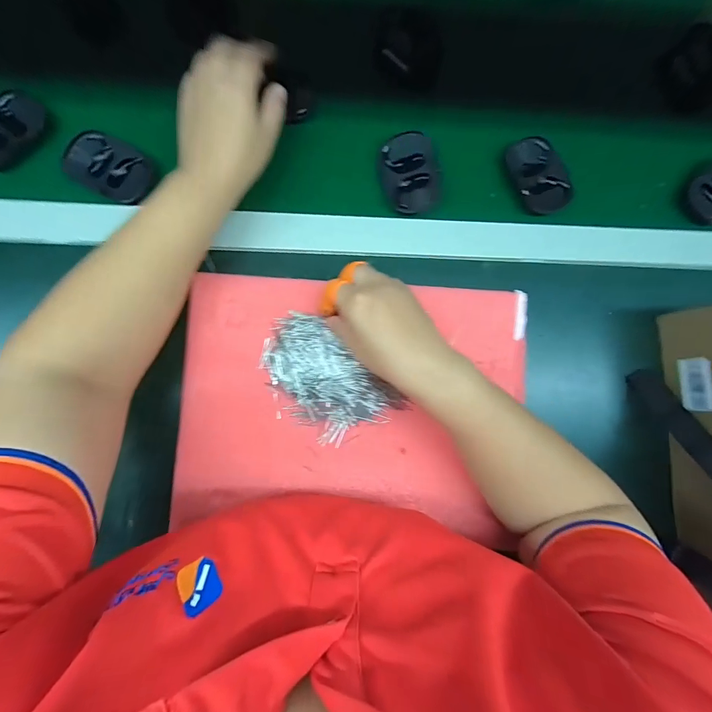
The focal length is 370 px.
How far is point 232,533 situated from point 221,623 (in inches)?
2.03

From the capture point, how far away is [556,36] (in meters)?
0.484

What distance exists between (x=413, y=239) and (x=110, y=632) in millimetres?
401

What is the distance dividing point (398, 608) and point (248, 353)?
0.830 ft

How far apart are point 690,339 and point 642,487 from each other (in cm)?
16.1

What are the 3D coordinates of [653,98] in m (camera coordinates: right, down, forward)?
(0.372, -0.321, 0.462)

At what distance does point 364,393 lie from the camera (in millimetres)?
371

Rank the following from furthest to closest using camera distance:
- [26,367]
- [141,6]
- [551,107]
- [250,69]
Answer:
[551,107]
[141,6]
[250,69]
[26,367]

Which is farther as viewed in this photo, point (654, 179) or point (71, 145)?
point (654, 179)

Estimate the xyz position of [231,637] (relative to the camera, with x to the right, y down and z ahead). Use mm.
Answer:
(-65, 148, 195)

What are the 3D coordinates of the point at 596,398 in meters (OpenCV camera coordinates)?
(0.268, 0.047, 0.412)

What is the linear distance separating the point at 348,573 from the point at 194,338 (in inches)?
10.05

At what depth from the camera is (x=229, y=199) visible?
338mm

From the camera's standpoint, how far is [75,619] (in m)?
0.175

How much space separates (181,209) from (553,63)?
1.721 ft

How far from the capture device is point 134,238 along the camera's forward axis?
287 mm

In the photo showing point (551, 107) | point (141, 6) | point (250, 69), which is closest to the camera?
point (250, 69)

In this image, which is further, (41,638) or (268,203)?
(268,203)

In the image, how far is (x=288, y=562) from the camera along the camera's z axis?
241 mm

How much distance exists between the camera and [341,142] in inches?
16.01

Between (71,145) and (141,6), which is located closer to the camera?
(71,145)

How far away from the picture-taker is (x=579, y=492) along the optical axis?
0.311 m

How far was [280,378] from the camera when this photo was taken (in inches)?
14.47
